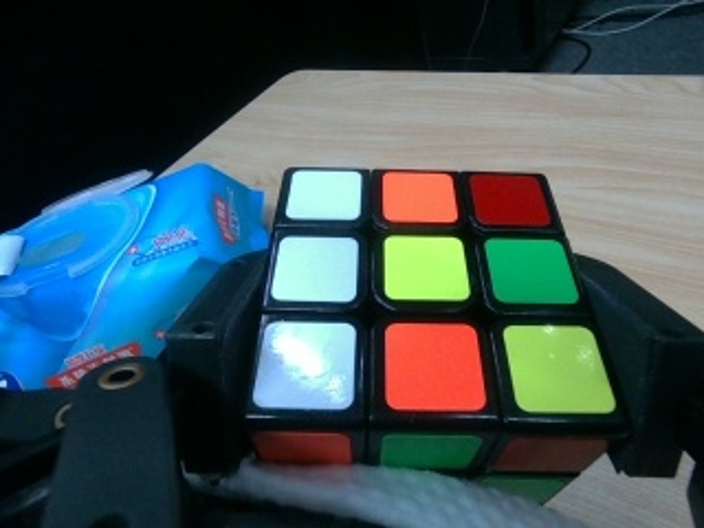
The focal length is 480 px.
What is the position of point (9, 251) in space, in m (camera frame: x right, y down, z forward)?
(-0.215, -0.008, 0.305)

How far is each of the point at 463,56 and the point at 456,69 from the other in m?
0.06

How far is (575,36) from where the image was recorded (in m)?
1.72

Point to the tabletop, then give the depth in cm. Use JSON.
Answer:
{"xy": [672, 144], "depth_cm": 30.2}

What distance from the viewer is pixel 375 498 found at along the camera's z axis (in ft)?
0.25

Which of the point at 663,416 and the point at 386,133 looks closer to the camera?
the point at 663,416

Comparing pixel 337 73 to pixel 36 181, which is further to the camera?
pixel 36 181

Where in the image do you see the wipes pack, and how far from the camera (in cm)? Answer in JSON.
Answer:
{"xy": [86, 273], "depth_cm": 28.1}

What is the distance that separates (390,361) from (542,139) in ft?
1.09

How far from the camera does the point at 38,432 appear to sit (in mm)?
68

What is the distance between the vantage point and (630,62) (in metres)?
1.49

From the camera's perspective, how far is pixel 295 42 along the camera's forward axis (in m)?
1.23

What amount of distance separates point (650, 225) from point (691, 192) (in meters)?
0.04

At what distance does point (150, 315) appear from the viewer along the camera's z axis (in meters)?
0.28

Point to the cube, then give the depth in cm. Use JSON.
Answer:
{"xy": [423, 289], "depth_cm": 7.0}

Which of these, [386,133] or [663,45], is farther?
[663,45]

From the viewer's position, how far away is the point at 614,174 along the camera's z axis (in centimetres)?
30.0

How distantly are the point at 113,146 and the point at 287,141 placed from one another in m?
0.54

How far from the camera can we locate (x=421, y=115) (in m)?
0.43

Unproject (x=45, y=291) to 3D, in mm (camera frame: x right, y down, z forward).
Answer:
(-179, 16, 282)
